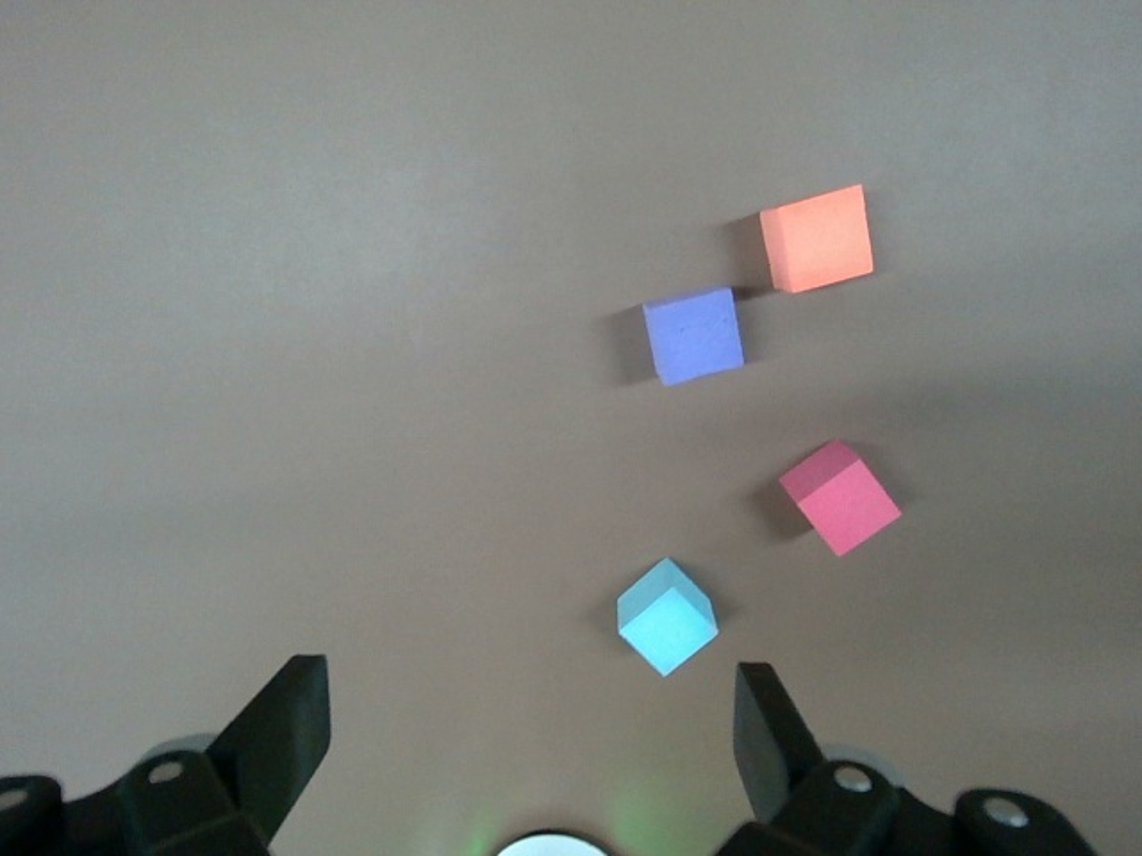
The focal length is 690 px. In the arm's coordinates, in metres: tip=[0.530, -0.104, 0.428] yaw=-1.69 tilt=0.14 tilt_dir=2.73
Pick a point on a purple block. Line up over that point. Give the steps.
Purple block: at (691, 329)
Where the gripper would land: (585, 396)
Gap right in the image ~ 0.082 m
Gap up in the image ~ 0.059 m
Image right, in the arm's axes = (cos(yaw), sin(yaw)) = (cos(-1.69), sin(-1.69)) = (-0.119, -0.993)
Image up, in the arm's axes = (-sin(yaw), cos(yaw)) = (0.993, -0.119)
Move = gap right * image right + gap up * image up = 0.082 * (-0.119, -0.993) + 0.059 * (0.993, -0.119) = (0.049, -0.088) m
Target = tip + move = (0.530, -0.104) + (0.049, -0.088) = (0.579, -0.192) m
Distance to move = sqrt(0.049**2 + (-0.088)**2) = 0.101 m
Lined up before the move (within 0.02 m)? 0.101 >= 0.02, so no
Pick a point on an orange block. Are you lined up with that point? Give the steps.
Orange block: at (818, 245)
Where the gripper would land: (585, 396)
Gap right in the image ~ 0.170 m
Gap up in the image ~ 0.118 m
Image right, in the arm's axes = (cos(yaw), sin(yaw)) = (cos(-1.69), sin(-1.69)) = (-0.119, -0.993)
Image up, in the arm's axes = (-sin(yaw), cos(yaw)) = (0.993, -0.119)
Move = gap right * image right + gap up * image up = 0.170 * (-0.119, -0.993) + 0.118 * (0.993, -0.119) = (0.097, -0.183) m
Target = tip + move = (0.530, -0.104) + (0.097, -0.183) = (0.627, -0.287) m
Distance to move = sqrt(0.097**2 + (-0.183)**2) = 0.207 m
Lined up (within 0.02 m)? 0.207 >= 0.02, so no
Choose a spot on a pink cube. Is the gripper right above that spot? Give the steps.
Pink cube: at (830, 485)
Where the gripper would land: (585, 396)
Gap right in the image ~ 0.192 m
Gap up in the image ~ -0.064 m
Image right, in the arm's axes = (cos(yaw), sin(yaw)) = (cos(-1.69), sin(-1.69)) = (-0.119, -0.993)
Image up, in the arm's axes = (-sin(yaw), cos(yaw)) = (0.993, -0.119)
Move = gap right * image right + gap up * image up = 0.192 * (-0.119, -0.993) + (-0.064) * (0.993, -0.119) = (-0.086, -0.183) m
Target = tip + move = (0.530, -0.104) + (-0.086, -0.183) = (0.444, -0.287) m
Distance to move = sqrt((-0.086)**2 + (-0.183)**2) = 0.202 m
Lined up (within 0.02 m)? 0.202 >= 0.02, so no
